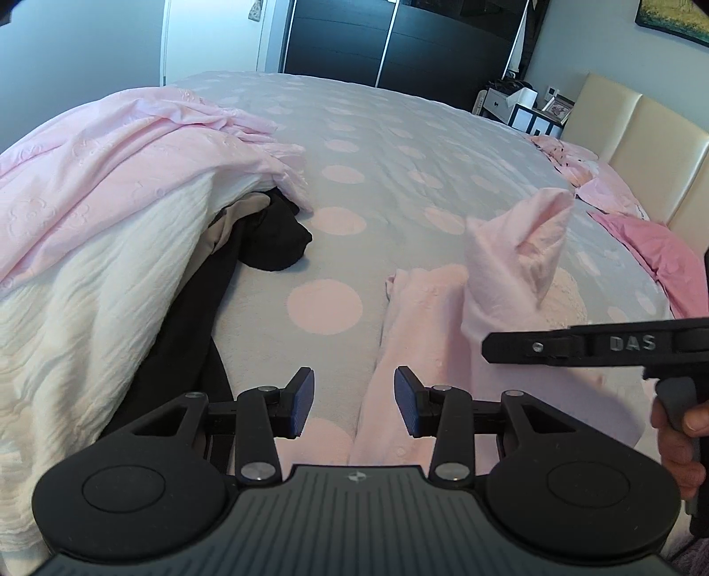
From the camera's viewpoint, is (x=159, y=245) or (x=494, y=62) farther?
(x=494, y=62)

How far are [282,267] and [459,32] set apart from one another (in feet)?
7.82

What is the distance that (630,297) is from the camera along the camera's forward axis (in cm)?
50.3

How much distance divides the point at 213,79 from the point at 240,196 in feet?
3.65

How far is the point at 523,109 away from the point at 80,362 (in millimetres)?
1983

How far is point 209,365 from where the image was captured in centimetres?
23.7

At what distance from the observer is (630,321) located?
1.455ft

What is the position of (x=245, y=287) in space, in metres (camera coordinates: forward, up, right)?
(0.311, 0.008, -0.108)

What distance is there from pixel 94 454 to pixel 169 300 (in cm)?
18.1

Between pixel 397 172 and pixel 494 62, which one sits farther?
pixel 494 62

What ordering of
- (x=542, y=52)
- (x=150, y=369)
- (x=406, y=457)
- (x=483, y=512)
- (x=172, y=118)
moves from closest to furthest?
(x=483, y=512), (x=150, y=369), (x=406, y=457), (x=172, y=118), (x=542, y=52)

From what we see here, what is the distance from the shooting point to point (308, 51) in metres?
1.83

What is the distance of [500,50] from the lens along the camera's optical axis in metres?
1.74

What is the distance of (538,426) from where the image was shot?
0.260ft

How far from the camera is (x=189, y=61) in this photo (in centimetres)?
173.6

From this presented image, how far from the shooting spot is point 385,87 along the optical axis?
2.02m

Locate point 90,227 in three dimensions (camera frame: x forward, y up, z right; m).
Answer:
(0.174, 0.048, -0.187)
